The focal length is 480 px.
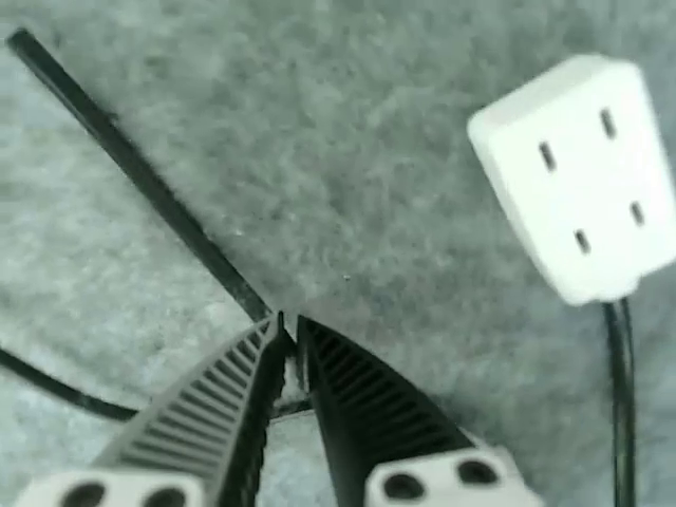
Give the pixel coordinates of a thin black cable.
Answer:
(138,174)

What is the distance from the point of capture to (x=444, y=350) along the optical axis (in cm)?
12.5

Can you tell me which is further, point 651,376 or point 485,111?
point 651,376

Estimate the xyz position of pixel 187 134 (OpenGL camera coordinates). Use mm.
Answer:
(-31, 26, -108)

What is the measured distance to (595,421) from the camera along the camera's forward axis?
13.2cm

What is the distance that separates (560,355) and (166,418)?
0.320ft

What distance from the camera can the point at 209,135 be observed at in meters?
0.108

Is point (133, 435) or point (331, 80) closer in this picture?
point (133, 435)

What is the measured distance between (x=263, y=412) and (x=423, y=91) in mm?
76

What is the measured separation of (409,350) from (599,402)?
5.4 centimetres

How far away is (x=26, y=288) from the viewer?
12.2 cm

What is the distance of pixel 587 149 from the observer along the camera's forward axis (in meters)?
0.100

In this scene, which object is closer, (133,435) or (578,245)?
(133,435)

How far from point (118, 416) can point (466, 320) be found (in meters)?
0.097

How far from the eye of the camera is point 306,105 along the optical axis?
0.105m

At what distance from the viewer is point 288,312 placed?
12.3 centimetres

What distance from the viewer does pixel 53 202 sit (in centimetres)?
11.4

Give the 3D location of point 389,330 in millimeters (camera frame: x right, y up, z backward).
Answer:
(16, -21, -124)
